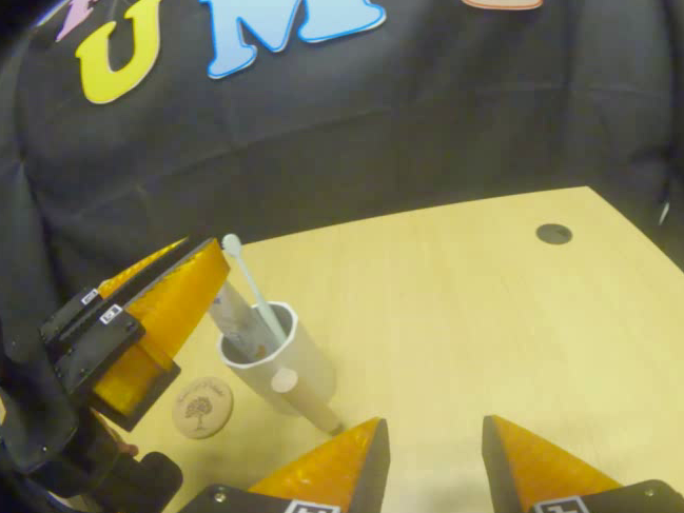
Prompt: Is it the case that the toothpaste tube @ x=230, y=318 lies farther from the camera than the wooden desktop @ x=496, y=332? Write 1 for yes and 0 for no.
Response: 0

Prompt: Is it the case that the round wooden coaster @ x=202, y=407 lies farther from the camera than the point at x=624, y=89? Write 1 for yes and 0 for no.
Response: 0

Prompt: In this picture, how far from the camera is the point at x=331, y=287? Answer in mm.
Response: Roughly 475 millimetres.

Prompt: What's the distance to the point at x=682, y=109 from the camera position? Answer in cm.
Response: About 31.9 centimetres.

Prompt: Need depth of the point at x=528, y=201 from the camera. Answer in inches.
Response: It's about 20.5 inches away.

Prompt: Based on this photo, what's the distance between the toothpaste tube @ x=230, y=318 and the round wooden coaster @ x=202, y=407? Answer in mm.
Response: Close to 178 millimetres.

